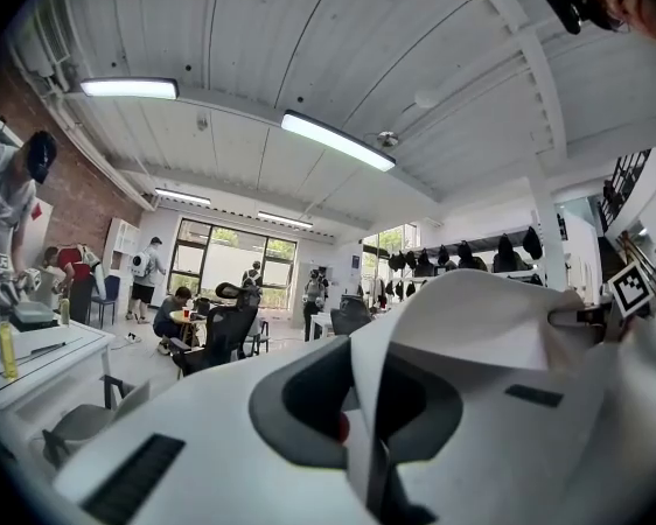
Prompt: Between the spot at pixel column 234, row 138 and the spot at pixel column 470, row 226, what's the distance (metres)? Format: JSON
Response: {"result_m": 7.67}

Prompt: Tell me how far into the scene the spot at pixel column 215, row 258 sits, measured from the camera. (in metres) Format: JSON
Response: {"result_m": 3.94}

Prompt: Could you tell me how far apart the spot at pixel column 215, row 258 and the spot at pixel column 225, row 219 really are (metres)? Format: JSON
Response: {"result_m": 0.97}

